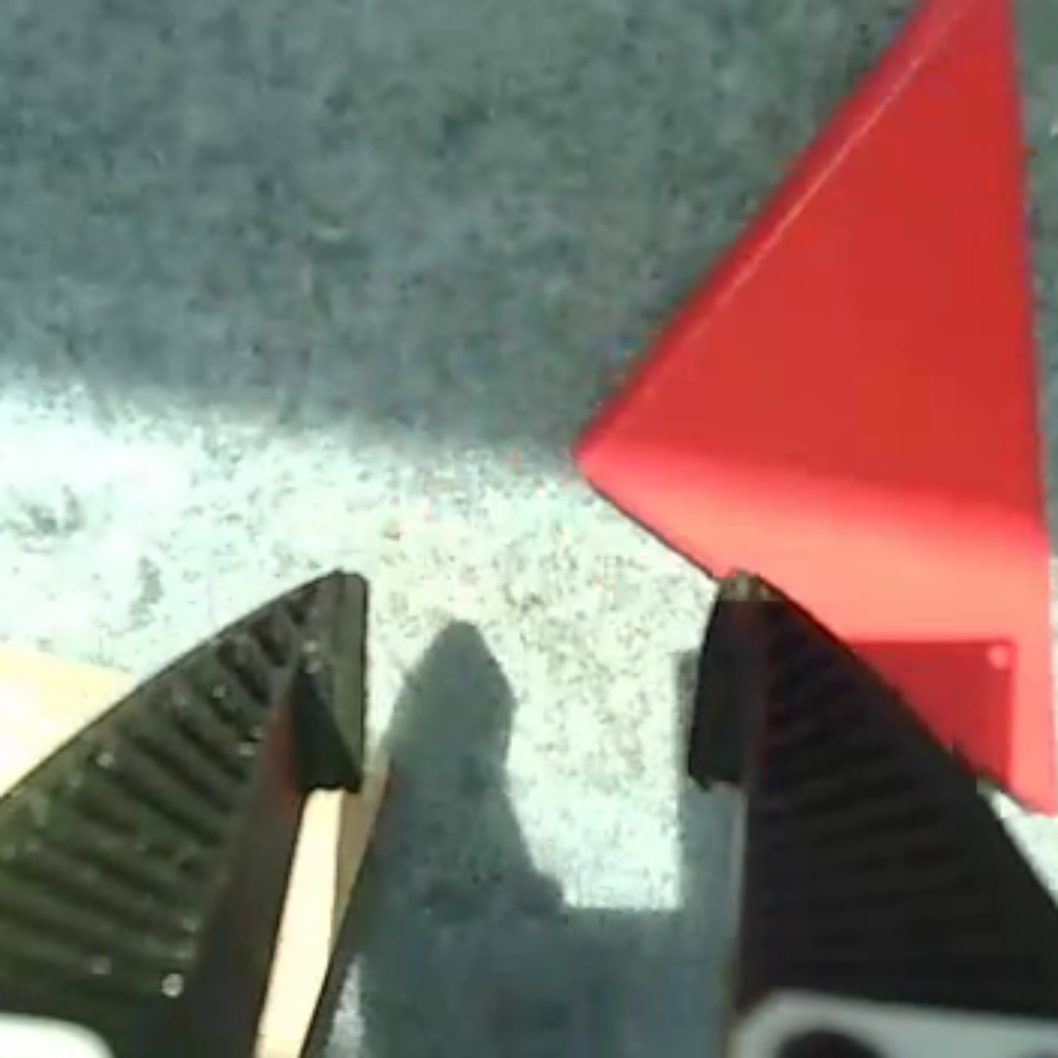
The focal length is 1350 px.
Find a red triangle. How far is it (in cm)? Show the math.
Position in the image: (822, 434)
Edge pixels: (608, 405), (1034, 378)
Size in the image = √((1034 - 608)² + (405 - 378)²) = 427 px
Physical size ≈ 4.6 cm
Depth = focal length × physical size / size in the image = 1350 × 4.6 / 427 = 14.5 cm
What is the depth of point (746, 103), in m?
0.146
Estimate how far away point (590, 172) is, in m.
0.147
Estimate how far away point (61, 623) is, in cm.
15.8
